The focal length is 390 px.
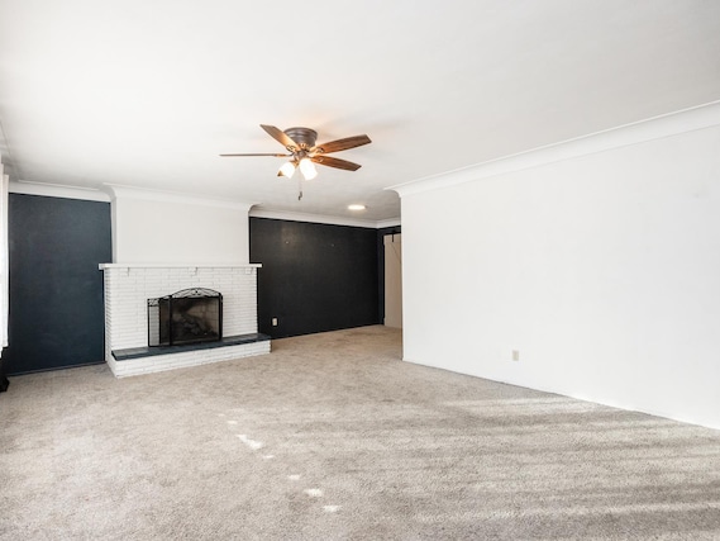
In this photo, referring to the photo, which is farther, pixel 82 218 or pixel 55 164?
pixel 82 218

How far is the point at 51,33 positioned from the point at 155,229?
3.64m

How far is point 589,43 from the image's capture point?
1968 mm

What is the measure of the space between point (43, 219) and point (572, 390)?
6345 millimetres

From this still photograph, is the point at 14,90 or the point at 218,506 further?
the point at 14,90

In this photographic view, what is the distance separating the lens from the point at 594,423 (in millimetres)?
3015

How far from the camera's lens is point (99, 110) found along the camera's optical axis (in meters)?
2.66

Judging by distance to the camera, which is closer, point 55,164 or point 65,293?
point 55,164

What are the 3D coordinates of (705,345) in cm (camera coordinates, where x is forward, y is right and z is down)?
(290, 256, 55)

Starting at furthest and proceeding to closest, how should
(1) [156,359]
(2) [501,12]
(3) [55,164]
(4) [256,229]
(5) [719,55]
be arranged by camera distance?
(4) [256,229] → (1) [156,359] → (3) [55,164] → (5) [719,55] → (2) [501,12]

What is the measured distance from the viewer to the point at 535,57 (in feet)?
6.86

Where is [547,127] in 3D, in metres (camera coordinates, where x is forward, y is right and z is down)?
(3.13, 1.50, -1.15)

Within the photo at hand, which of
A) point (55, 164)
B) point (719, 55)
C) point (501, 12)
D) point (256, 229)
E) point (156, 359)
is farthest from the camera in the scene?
point (256, 229)

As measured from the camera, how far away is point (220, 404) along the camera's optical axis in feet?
11.5

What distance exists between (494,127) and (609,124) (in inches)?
35.3

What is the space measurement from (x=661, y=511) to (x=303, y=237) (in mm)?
6250

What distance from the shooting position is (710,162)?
2880mm

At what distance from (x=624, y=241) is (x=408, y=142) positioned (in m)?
2.01

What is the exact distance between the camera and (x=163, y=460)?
2.48 m

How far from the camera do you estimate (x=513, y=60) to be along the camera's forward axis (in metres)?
2.11

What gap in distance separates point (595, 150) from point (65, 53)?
12.7 feet

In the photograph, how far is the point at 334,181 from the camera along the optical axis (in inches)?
185

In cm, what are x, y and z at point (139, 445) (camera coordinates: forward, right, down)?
(270, -155, 123)
